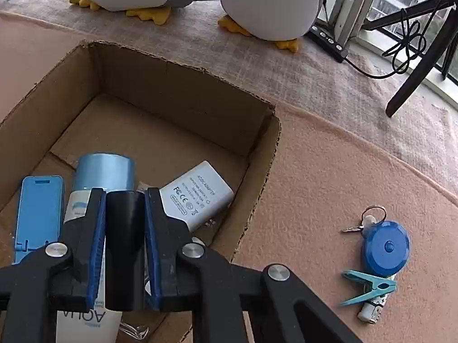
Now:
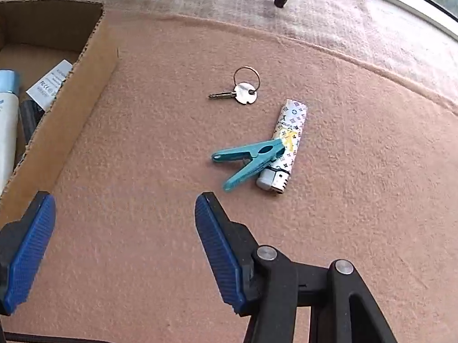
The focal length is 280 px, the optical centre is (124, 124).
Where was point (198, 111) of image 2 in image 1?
[326, 241]
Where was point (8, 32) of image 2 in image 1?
[105, 81]
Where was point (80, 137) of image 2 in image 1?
hidden
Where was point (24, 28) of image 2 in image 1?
[135, 86]
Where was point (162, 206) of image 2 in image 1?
hidden
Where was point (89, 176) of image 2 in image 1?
hidden
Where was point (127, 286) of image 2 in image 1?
out of view
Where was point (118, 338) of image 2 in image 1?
out of view
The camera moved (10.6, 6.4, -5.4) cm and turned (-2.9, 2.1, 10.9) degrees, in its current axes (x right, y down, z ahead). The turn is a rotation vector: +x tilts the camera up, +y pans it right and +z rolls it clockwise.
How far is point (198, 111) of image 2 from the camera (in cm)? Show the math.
In image 1: (326, 241)
Lens distortion: too large to triangulate
Depth by eye ≈ 23.0 cm
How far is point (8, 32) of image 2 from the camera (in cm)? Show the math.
In image 1: (105, 81)
Lens distortion: too large to triangulate
Depth by eye ≈ 30.5 cm
